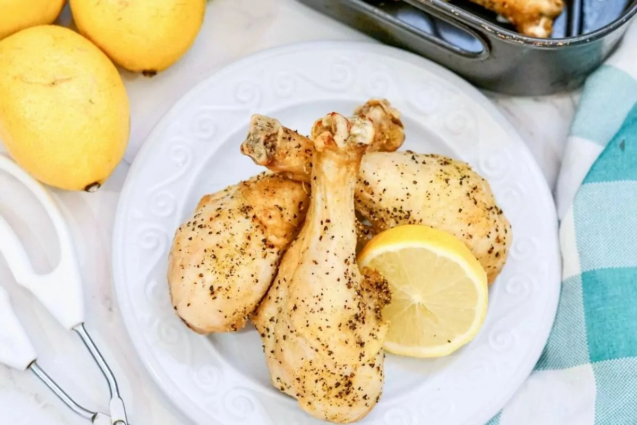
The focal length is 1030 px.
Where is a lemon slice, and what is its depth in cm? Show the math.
Position in the image: (428, 290)
Endpoints: (401, 226), (453, 350)
Apparent size = √((453 − 401)² + (350 − 226)²) = 134 px
Physical size ≈ 6.2 cm
Depth = focal length × physical size ÷ apparent size = 1030 × 6.2 ÷ 134 = 47.7 cm
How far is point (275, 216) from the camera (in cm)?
47.1
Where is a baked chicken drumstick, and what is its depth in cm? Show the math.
Position in the image: (402, 190)
Endpoints: (249, 134), (510, 232)
Apparent size = √((510 − 249)² + (232 − 134)²) = 279 px
Physical size ≈ 12.9 cm
Depth = focal length × physical size ÷ apparent size = 1030 × 12.9 ÷ 279 = 47.6 cm
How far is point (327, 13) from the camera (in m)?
0.533
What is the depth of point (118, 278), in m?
0.503
